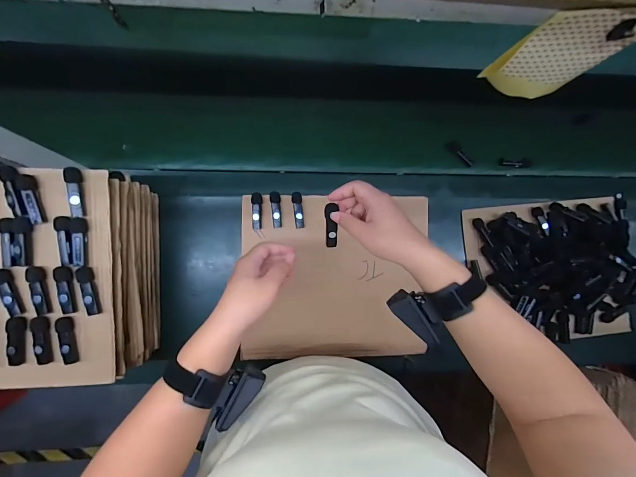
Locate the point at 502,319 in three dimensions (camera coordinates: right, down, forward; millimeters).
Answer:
(189, 83, 320)

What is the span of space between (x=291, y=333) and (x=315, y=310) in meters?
0.062

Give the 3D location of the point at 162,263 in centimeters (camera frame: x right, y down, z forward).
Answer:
(-30.1, 5.0, 60.8)

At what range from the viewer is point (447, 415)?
80.2cm

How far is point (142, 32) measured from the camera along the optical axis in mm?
636

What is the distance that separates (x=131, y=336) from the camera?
49.4 centimetres

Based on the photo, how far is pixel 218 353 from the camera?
344 millimetres

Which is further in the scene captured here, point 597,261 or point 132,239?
point 597,261

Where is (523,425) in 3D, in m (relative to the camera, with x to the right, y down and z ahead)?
(0.202, 0.184, 0.307)

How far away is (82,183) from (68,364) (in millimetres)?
248

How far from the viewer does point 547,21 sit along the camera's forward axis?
0.243 meters

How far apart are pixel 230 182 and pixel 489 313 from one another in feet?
1.737

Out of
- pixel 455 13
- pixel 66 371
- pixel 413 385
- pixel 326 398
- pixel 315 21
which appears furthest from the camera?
pixel 413 385

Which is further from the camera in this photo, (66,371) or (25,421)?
(25,421)

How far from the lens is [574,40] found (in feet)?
0.884

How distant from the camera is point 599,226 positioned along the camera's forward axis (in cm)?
63.2

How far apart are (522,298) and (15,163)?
88.1cm

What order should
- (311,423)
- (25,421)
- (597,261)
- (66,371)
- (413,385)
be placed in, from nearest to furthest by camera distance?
(311,423)
(66,371)
(597,261)
(413,385)
(25,421)

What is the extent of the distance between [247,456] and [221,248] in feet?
1.416

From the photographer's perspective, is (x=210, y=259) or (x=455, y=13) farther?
(x=210, y=259)

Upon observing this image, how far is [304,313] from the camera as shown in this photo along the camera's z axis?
1.924 ft

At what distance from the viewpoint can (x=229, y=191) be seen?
66.2cm

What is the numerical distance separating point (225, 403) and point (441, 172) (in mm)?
561
